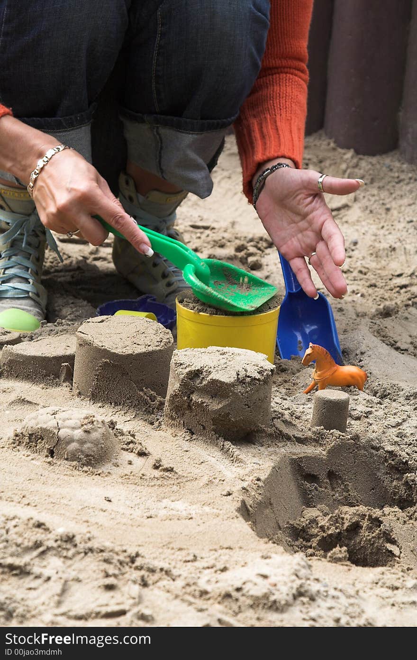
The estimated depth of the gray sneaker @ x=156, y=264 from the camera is 1.4 metres.
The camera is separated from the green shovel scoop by 1.3 metres.
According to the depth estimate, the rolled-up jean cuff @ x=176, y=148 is 1.3 metres from the camera.
